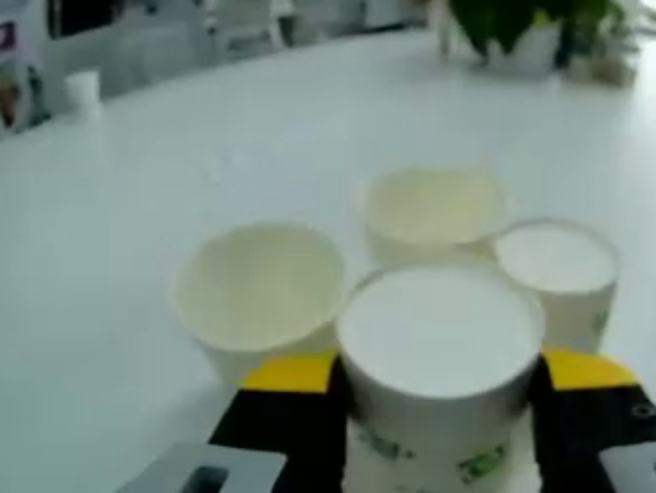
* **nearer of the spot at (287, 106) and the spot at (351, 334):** spot at (351, 334)
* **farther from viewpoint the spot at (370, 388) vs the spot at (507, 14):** spot at (507, 14)
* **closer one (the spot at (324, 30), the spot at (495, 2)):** spot at (495, 2)
